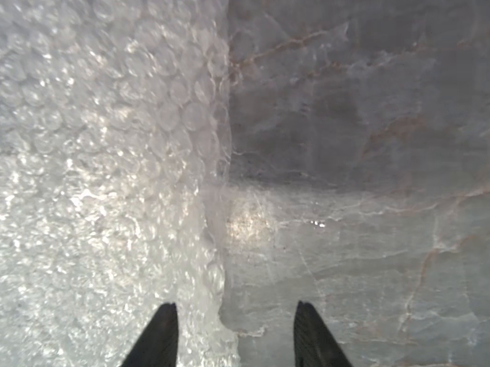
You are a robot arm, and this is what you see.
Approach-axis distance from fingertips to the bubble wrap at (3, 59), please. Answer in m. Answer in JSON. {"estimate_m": 0.067}
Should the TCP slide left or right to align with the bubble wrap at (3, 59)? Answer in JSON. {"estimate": "left"}
